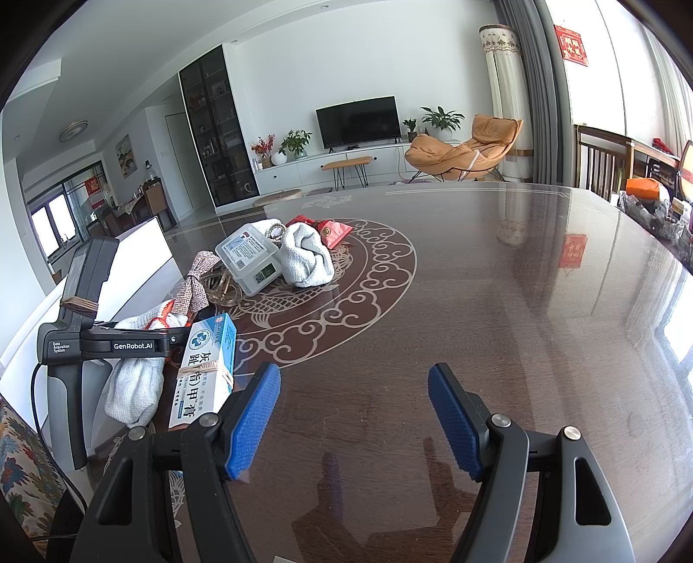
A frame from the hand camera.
1. whether the surface at <293, 238> is farther from the viewer than the surface at <336, 213>
No.
2. distance from camera to the surface at <322, 130>?
2.66 m.
3. Which one is closer up, the surface at <486, 221> or the surface at <270, 105>?
The surface at <486, 221>.
4. For this image, determine the depth of the surface at <187, 159>.
3.74 m.
5. Any idea how far the surface at <270, 105> is from the surface at <486, 221>?
3.41 m.
6. Let me know the depth of the surface at <343, 96>.
2.40 m.
